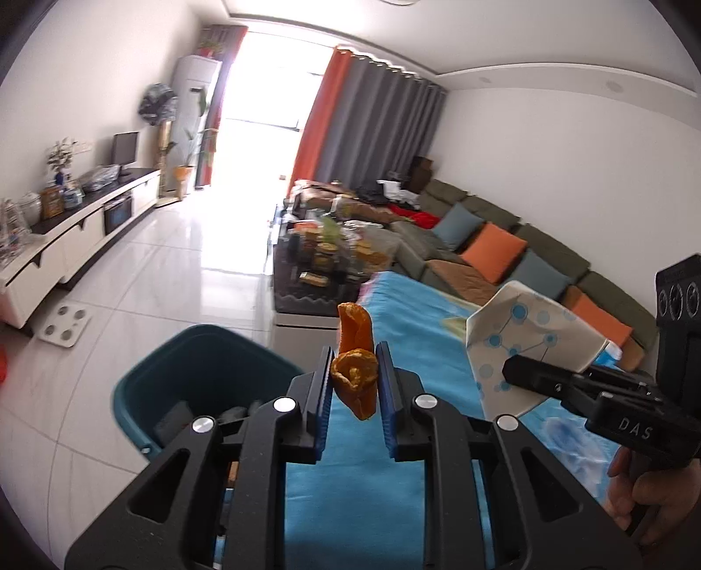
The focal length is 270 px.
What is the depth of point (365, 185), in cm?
305.5
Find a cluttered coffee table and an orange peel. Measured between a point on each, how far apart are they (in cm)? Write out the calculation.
Cluttered coffee table: at (333, 259), depth ~ 115.6 cm
Orange peel: at (356, 368), depth ~ 11.1 cm
Offset across the image ~ 16.3 cm
Depth offset = 115.6 - 11.1 = 104.5 cm
Straight-line distance = sqrt(offset across the image**2 + depth offset**2) = sqrt(16.3**2 + 104.5**2) = 105.8 cm
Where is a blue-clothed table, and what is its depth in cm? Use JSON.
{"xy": [421, 333], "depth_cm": 37.8}
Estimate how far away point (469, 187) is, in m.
2.834
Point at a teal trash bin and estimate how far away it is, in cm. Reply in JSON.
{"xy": [189, 364], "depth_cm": 31.3}
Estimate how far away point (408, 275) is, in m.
2.152
